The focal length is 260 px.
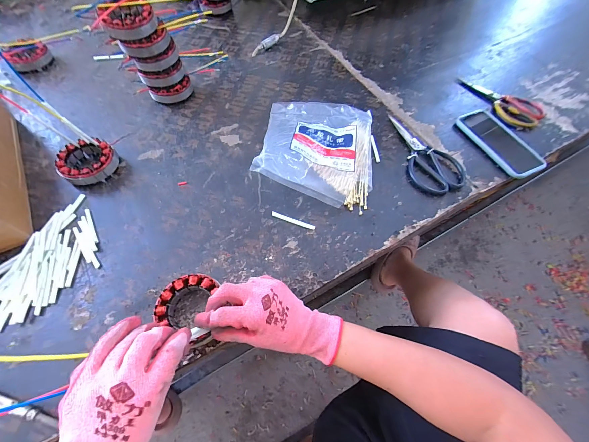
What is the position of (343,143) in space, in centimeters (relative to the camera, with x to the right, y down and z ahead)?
(9.0, -14.3, 48.4)

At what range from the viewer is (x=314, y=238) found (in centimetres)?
41.3

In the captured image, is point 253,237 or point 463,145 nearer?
point 253,237

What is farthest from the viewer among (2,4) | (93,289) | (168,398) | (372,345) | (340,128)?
(2,4)

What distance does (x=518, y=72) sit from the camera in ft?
2.19

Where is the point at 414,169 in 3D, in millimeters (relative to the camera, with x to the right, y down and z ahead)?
(219, -94, 480)

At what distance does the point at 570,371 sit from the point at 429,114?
92.0 centimetres

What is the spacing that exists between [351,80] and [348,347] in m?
0.57

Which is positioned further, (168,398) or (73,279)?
(168,398)

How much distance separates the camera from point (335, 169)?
1.517ft

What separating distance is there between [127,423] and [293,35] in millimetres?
811

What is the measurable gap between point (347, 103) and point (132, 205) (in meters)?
0.46

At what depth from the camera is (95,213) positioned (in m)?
0.42

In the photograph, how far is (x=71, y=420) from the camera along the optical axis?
0.20 meters

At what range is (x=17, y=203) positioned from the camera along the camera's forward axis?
39.7cm

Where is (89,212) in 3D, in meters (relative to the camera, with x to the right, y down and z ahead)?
(-0.327, -0.014, 0.418)

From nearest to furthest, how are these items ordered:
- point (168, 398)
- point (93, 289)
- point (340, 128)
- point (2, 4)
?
point (93, 289) → point (340, 128) → point (168, 398) → point (2, 4)

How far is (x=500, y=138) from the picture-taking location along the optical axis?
0.56m

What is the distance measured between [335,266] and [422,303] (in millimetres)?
234

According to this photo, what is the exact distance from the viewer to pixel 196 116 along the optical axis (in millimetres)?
540

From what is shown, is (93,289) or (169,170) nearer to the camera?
(93,289)

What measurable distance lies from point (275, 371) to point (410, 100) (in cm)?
83.1

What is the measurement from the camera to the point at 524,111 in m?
0.56
